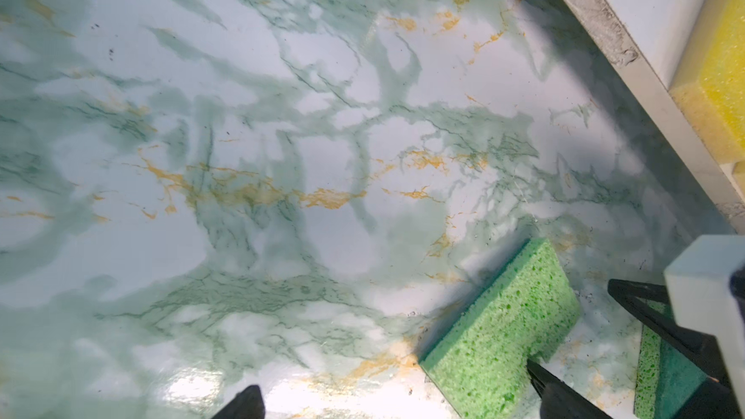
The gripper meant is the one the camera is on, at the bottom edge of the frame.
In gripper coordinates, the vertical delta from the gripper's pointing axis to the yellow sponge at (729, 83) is 0.088 metres up.
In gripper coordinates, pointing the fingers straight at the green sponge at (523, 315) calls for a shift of 0.084 metres right and 0.043 metres down.
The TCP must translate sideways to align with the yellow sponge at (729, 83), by 0.193 metres right.
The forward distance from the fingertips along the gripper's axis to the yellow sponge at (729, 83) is 0.120 metres.
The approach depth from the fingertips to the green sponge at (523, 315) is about 0.088 metres.
